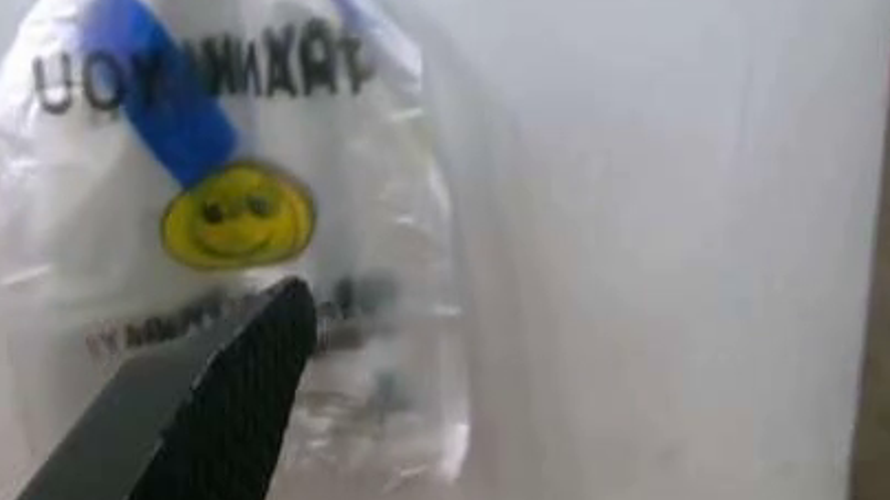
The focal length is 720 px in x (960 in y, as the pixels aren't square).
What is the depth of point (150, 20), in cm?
47.8
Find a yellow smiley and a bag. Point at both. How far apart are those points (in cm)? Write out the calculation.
Yellow smiley: at (245, 216), depth ≈ 53.4 cm
Bag: at (205, 117), depth ≈ 50.9 cm
Difference across the image ≈ 5.4 cm
Depth difference = 53.4 - 50.9 = 2.5 cm
Straight-line distance = sqrt(difference across the image^2 + depth difference^2) = sqrt(5.4^2 + 2.5^2) = 6.0 cm
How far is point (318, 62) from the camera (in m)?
0.492
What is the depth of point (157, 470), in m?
0.077
